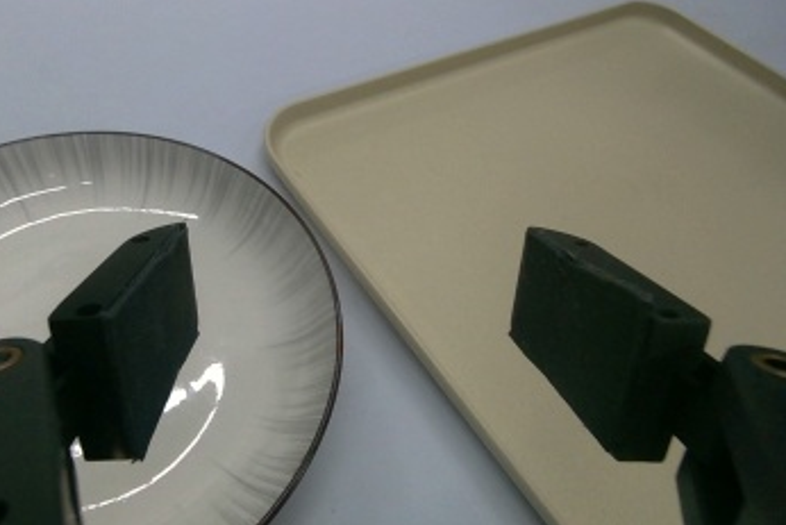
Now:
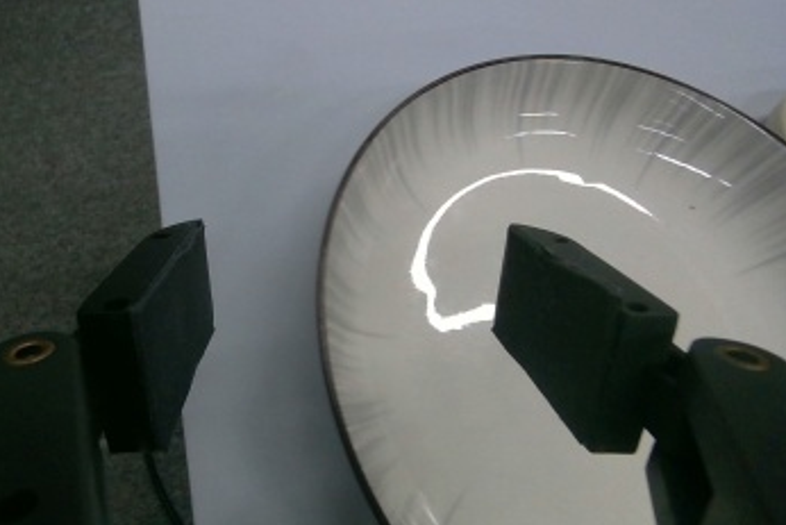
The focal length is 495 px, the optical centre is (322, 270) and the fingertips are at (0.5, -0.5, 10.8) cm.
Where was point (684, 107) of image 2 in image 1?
[144, 148]
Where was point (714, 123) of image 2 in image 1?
[169, 156]
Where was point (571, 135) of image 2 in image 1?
[69, 187]
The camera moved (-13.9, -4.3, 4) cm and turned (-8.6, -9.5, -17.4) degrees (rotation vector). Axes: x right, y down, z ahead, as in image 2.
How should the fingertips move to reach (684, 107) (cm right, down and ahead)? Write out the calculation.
Match in image 1: (144, 148)
Lens distortion: small
Corrected for the turn = (144, 148) rotated by (8.6, 9.5, 17.4) degrees = (280, 36)
Parallax in x = 280 - 684 = -404 px
Pixels from centre = 280 - 322 = -42 px
Depth = (focal length * move right - pixels from centre * move ahead) / parallax = (495 * (-13.9) - (-42) * 4) / (-404) = (-6880.5 - (-168)) / (-404) = -6712.5 / (-404) = 16.6 cm
Right of the camera: about 12.3 cm
Down from the camera: about -5.5 cm
Offset = (right, down, depth) - fingertips = (12.3, -5.5, 16.6) - (0.5, -0.5, 10.8) = (11.8, -5.0, 5.8) cm
Between the fingers? no
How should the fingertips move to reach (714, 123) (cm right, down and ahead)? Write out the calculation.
Match in image 1: (169, 156)
Lens distortion: small
Corrected for the turn = (169, 156) rotated by (8.6, 9.5, 17.4) degrees = (301, 50)
Parallax in x = 301 - 714 = -413 px
Pixels from centre = 301 - 322 = -21 px
Depth = (focal length * move right - pixels from centre * move ahead) / parallax = (495 * (-13.9) - (-21) * 4) / (-413) = (-6880.5 - (-84)) / (-413) = -6796.5 / (-413) = 16.5 cm
Right of the camera: about 13.2 cm
Down from the camera: about -5.0 cm
Offset = (right, down, depth) - fingertips = (13.2, -5.0, 16.5) - (0.5, -0.5, 10.8) = (12.7, -4.5, 5.7) cm
Between the fingers? no
